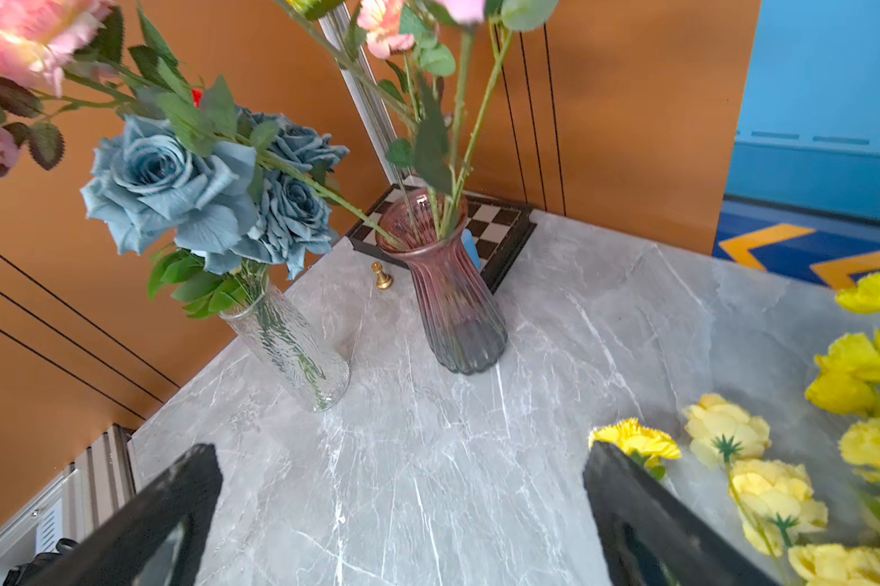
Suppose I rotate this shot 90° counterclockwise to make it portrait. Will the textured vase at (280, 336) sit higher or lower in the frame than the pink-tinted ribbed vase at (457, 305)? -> lower
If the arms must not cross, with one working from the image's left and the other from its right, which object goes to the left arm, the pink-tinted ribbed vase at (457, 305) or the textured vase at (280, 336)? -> the textured vase
